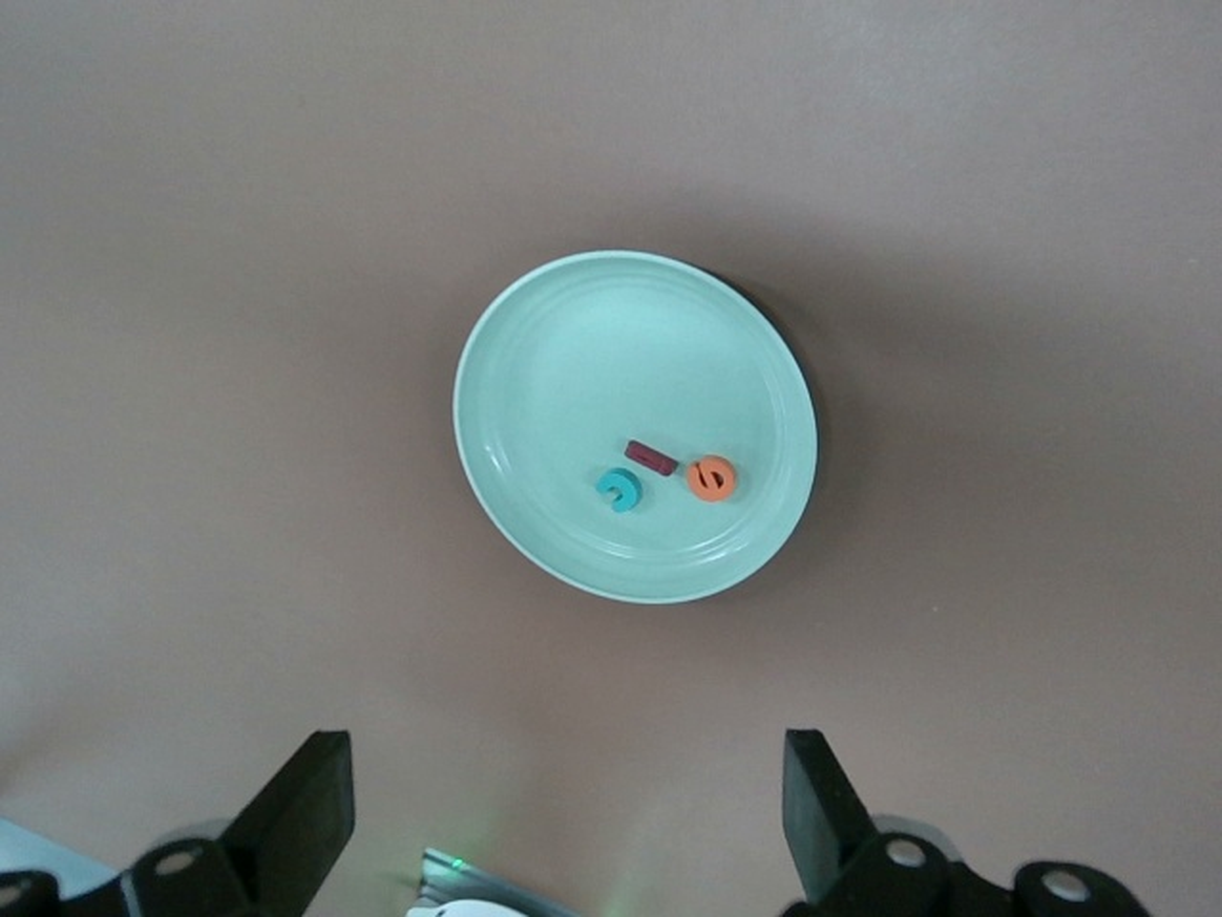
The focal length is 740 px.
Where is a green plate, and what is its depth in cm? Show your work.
Location: (556, 383)
Opposite edges: (503, 294), (769, 560)
Size in the image = sqrt((769 - 503)^2 + (560 - 294)^2) = 376 px
Actual size: about 19.6 cm
Depth = focal length * actual size / size in the image = 740 * 19.6 / 376 = 38.6 cm
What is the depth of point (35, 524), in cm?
60.6
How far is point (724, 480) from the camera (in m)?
0.397
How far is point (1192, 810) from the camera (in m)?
0.408
